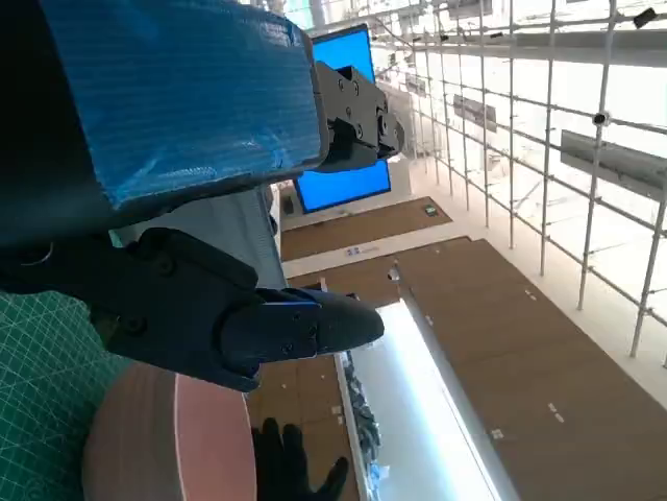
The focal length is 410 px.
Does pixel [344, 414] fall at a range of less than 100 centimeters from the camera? no
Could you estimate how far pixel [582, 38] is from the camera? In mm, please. 2898 millimeters
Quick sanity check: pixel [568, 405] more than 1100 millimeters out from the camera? yes
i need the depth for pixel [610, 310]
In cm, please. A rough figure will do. 300 centimeters
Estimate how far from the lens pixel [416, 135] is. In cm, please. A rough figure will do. 522 centimeters
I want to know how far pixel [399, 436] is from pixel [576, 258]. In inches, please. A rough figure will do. 86 inches
